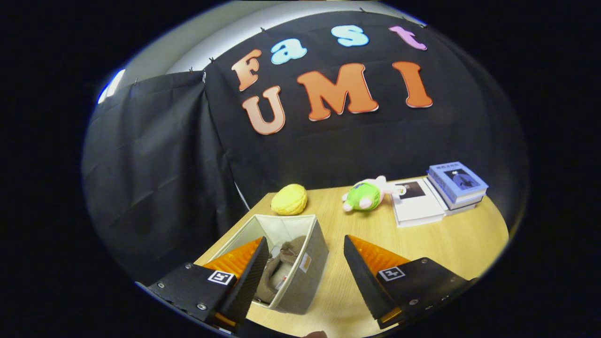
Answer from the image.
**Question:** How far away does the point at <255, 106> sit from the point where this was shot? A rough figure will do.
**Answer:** about 85 centimeters

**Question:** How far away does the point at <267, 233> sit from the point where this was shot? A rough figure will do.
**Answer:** about 42 centimeters

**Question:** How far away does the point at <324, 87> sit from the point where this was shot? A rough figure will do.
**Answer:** about 67 centimeters

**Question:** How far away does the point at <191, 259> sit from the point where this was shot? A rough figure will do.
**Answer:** about 64 centimeters

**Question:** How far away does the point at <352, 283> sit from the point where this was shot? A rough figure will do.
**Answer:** about 27 centimeters

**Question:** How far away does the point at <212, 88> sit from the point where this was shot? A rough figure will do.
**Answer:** about 90 centimeters

